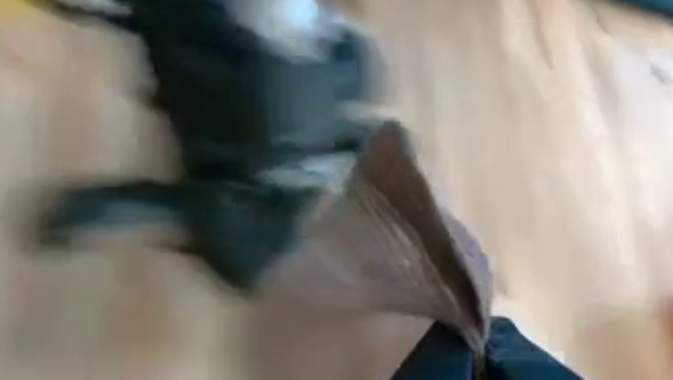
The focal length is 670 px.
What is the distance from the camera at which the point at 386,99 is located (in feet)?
1.65

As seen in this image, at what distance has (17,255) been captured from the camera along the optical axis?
1.182 feet

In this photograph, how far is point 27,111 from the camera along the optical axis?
400 mm

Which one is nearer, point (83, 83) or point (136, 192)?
point (136, 192)

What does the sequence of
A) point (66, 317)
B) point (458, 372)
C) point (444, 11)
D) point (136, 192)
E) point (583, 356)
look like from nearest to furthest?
point (458, 372) < point (136, 192) < point (66, 317) < point (583, 356) < point (444, 11)

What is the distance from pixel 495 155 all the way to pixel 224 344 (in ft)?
0.86

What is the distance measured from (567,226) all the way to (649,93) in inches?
8.44

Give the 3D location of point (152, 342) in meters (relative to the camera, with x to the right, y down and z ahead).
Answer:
(-0.096, 0.081, 0.361)

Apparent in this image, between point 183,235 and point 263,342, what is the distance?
10.9 centimetres

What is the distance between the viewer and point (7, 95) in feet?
1.31

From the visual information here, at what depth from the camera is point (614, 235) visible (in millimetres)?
520

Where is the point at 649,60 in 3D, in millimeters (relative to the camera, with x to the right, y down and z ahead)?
(320, -132, 652)

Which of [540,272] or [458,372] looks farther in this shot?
[540,272]

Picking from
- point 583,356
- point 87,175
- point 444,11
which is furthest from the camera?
point 444,11

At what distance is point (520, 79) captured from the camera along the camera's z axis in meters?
0.57

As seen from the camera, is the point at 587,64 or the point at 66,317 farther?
the point at 587,64

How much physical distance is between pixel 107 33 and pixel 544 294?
343 mm

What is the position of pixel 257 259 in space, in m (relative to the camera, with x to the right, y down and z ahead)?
(-0.034, 0.031, 0.299)

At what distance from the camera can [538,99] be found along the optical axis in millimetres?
564

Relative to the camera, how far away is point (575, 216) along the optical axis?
514mm

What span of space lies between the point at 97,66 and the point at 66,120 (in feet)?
0.14

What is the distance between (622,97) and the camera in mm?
609

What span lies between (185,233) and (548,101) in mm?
381
